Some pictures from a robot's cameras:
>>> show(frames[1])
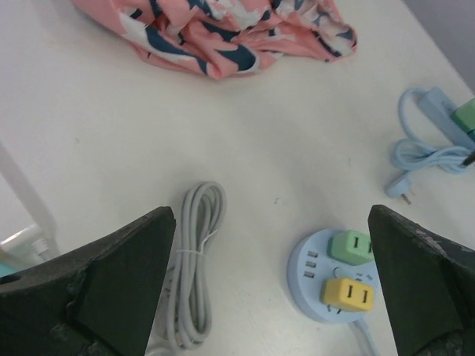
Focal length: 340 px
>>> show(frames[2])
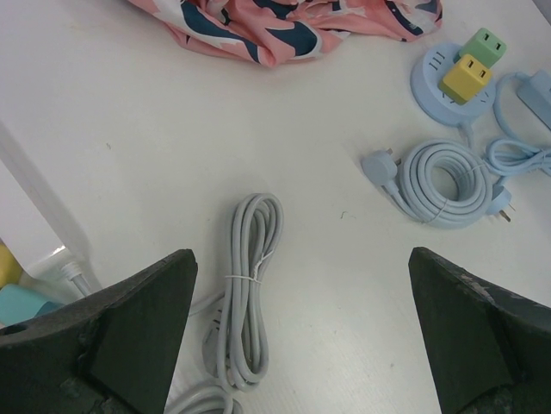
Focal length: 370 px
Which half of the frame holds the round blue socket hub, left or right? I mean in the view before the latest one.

right

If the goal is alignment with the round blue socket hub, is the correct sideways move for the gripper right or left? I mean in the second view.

right

